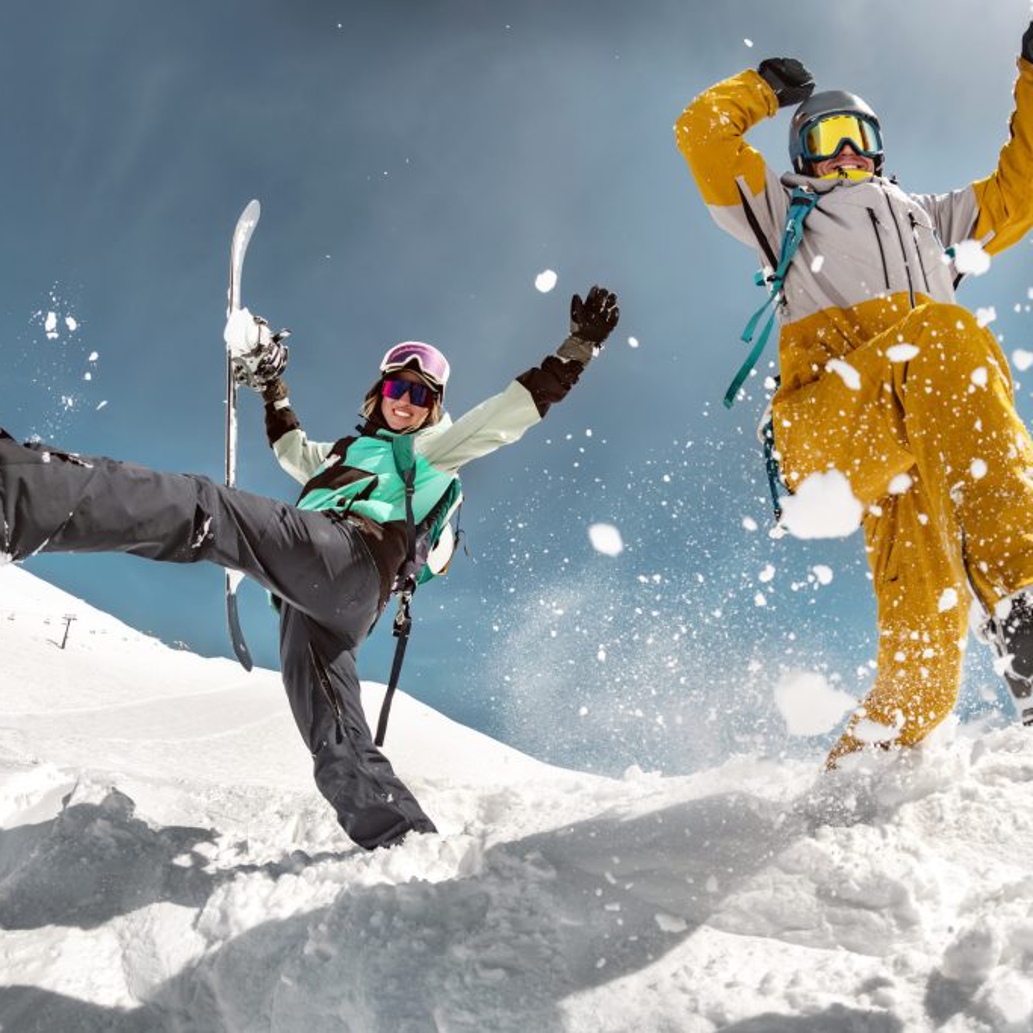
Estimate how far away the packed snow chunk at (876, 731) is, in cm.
273.8
